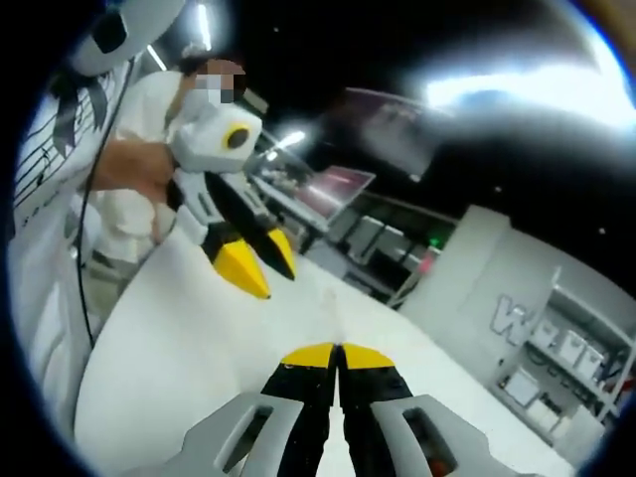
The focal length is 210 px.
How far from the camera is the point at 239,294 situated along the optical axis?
272mm

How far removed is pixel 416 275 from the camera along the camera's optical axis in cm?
279.8

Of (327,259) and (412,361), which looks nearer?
(412,361)

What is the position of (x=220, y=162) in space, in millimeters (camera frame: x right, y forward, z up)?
(-95, 153, 73)

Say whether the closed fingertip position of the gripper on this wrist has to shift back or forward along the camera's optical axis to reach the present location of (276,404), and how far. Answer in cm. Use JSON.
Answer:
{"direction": "back", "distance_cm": 7.5}

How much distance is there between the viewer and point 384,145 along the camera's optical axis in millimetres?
672

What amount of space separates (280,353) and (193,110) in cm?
26.0

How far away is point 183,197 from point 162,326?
4.37 inches

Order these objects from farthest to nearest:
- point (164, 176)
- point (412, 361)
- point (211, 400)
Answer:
point (412, 361), point (164, 176), point (211, 400)

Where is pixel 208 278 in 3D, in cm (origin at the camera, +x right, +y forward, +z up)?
(-16.3, 24.5, -4.3)

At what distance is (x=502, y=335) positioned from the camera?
1.754 meters

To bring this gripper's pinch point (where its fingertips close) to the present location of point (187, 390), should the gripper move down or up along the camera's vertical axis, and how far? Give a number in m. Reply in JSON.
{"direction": "down", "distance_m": 0.045}

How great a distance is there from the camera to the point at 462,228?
2.684 m

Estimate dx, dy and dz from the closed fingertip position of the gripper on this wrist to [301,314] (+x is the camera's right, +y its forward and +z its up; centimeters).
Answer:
(-6.2, 22.7, -6.4)

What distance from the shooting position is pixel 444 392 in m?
0.378

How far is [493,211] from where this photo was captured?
2479 millimetres

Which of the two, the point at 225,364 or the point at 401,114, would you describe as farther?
the point at 401,114

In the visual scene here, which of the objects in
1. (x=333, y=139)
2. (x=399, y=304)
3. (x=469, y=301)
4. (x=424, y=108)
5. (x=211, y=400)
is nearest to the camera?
(x=211, y=400)

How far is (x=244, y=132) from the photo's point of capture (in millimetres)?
146

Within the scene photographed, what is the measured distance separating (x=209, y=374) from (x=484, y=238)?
129.88 inches

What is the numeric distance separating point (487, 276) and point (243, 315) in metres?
3.048

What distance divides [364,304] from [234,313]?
587 mm

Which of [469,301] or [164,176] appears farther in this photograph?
[469,301]

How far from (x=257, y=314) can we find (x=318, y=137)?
2.644 ft

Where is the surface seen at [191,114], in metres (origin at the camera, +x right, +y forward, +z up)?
(-0.111, 0.116, 0.105)

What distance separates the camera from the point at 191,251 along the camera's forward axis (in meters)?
0.264

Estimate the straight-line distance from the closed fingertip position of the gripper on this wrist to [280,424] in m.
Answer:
0.088
